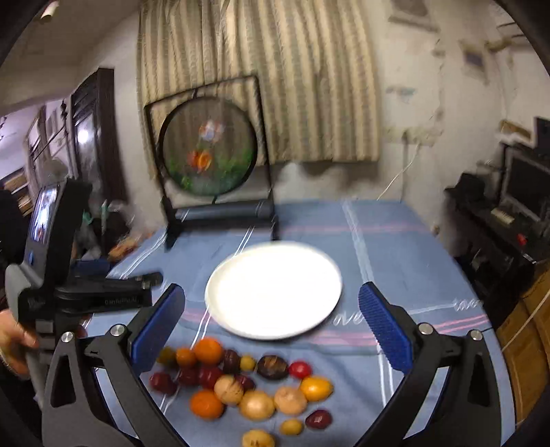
Q: how far away is pixel x=347, y=241 from the camera in this shot
A rough figure will do. Use a full sentence.
A: The camera sees pixel x=347, y=241 at a depth of 0.50 metres.
Q: So which is further, pixel x=156, y=276 or pixel x=216, y=84? Use a full sentence.
A: In terms of distance to the camera, between pixel x=156, y=276 and pixel x=216, y=84 the larger belongs to pixel x=216, y=84.
Q: Estimate depth: pixel x=220, y=66. A rough figure will do. Use a full sentence.
A: The depth at pixel x=220, y=66 is 0.86 metres.
